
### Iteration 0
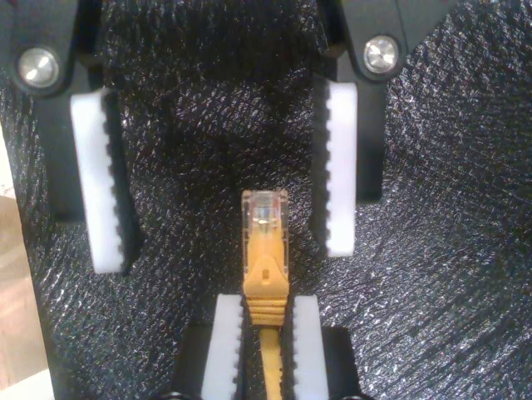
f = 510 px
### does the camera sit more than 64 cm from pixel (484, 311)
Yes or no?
no

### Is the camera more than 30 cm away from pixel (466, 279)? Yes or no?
yes


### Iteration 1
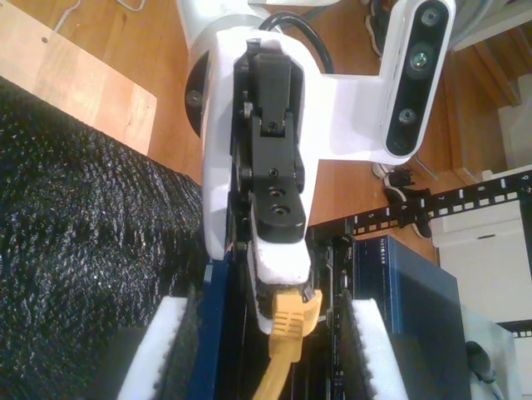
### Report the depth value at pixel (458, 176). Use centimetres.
325.6

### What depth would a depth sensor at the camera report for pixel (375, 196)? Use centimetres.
283.5

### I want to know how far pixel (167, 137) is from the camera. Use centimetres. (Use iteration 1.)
177.4

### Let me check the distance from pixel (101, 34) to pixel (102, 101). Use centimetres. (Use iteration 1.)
108.7

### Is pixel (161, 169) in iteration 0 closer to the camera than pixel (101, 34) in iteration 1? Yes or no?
yes

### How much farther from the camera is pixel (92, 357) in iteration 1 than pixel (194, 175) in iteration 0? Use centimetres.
12.9

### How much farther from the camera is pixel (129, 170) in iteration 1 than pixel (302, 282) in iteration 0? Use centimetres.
21.4

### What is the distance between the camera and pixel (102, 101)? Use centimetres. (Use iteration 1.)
69.3

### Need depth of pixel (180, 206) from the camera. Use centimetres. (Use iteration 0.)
38.7

